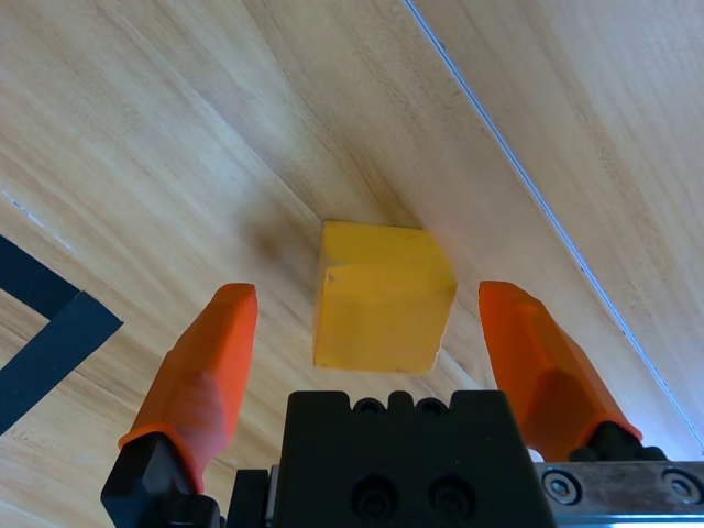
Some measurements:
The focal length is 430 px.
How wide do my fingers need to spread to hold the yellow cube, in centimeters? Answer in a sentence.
My estimate is 4.1 cm.
